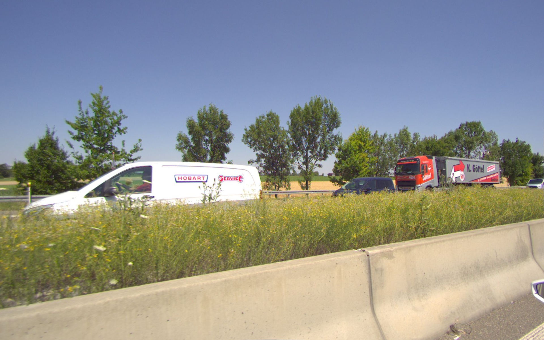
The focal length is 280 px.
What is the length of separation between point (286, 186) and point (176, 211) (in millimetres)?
5290

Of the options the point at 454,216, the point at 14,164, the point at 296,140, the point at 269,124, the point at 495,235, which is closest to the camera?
the point at 495,235

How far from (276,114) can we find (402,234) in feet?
83.8

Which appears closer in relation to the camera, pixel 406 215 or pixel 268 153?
pixel 406 215

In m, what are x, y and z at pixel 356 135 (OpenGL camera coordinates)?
(9.97, 4.27, -33.95)

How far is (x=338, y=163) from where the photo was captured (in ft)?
107

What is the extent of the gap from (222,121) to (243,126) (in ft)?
23.3

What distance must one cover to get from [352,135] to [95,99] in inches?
1054

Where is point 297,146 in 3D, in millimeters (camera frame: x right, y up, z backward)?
(2527, 2643, -29870)

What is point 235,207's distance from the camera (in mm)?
3638

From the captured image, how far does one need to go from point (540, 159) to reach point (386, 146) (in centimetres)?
4965

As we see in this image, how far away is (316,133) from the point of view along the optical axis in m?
31.4

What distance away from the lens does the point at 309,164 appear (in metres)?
29.8

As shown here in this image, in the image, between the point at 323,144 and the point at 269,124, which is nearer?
the point at 269,124

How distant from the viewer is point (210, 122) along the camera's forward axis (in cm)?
2484

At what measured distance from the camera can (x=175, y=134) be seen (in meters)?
24.4

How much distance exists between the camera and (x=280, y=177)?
7.72m

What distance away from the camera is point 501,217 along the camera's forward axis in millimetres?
4442

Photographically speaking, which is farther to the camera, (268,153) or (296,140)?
(296,140)

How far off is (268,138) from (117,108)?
12902 millimetres

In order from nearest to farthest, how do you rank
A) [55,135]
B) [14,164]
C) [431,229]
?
[431,229]
[14,164]
[55,135]

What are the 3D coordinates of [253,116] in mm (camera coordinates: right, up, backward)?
(-2059, 5363, -28016)

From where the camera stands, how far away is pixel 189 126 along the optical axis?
79.3 ft
